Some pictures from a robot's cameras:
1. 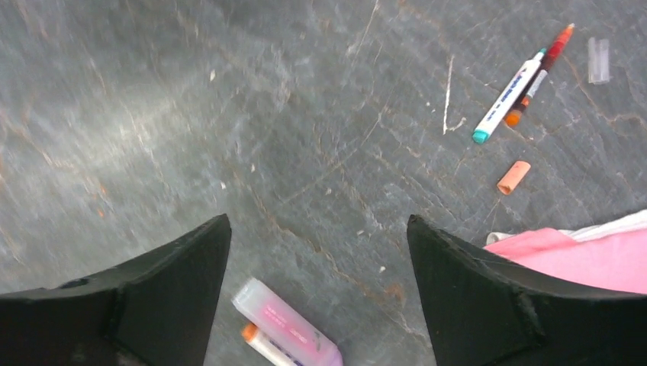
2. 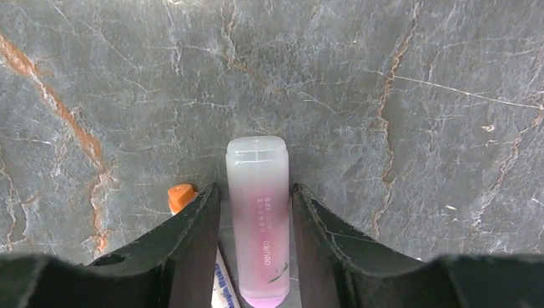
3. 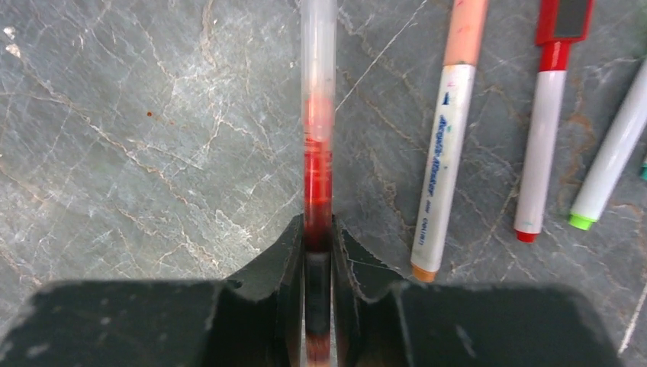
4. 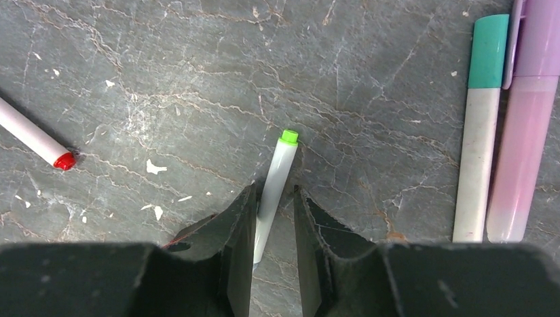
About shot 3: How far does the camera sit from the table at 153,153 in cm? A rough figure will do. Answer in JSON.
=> {"answer_cm": 15}
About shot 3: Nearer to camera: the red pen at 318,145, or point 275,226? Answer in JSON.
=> {"answer": "red pen at 318,145"}
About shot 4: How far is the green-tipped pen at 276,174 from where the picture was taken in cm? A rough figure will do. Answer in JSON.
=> {"answer_cm": 14}
